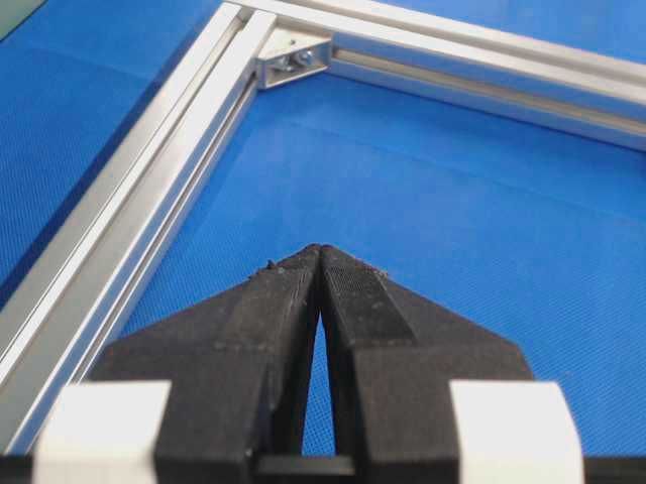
Query: Give me the range from the camera to the point at [618, 271].
Result: 27.6 cm
Query: Using depth, how far is the point at [618, 271] from the point at [171, 189]?
Result: 19.3 cm
Query: camera to the point at [171, 189] distance pls
Result: 26.1 cm
Query: distance from the point at [369, 316] to the point at [559, 215]?
Result: 22.8 cm
Query: What's the distance to the point at [559, 215] from the camera position?
Result: 29.3 cm
Query: For this image, determine the depth of the point at [398, 222].
Result: 28.6 cm
